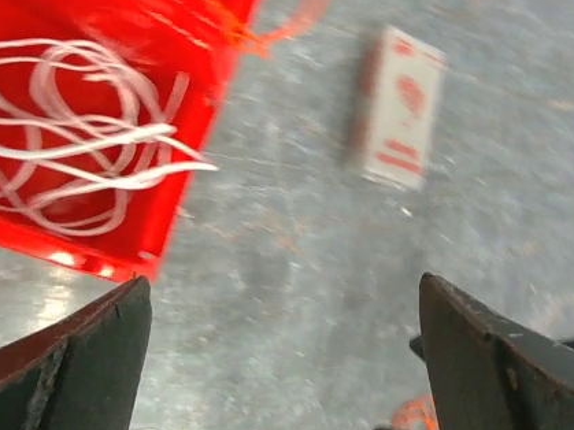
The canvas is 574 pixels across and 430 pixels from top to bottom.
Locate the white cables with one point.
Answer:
(23,138)

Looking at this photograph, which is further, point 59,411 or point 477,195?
point 477,195

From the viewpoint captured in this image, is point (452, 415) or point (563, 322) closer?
point (452, 415)

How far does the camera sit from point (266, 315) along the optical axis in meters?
0.380

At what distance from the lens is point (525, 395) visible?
0.266ft

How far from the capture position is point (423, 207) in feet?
1.584

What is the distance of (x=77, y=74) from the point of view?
272mm

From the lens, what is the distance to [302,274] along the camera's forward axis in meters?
0.398

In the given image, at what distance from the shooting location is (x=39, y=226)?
25.9 cm

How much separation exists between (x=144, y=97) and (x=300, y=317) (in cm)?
20.0

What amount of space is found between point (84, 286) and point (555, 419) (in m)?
0.271

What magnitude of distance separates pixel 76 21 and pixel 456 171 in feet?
1.207

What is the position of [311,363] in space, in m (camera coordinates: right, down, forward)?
(0.019, 0.114, 0.413)

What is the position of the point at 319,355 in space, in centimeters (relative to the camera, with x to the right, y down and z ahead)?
(2.6, 10.9, 41.9)

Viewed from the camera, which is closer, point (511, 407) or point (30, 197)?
point (511, 407)

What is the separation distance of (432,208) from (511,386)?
1.368 feet

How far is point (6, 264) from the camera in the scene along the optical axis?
0.272 meters

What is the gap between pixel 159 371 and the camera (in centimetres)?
33.2
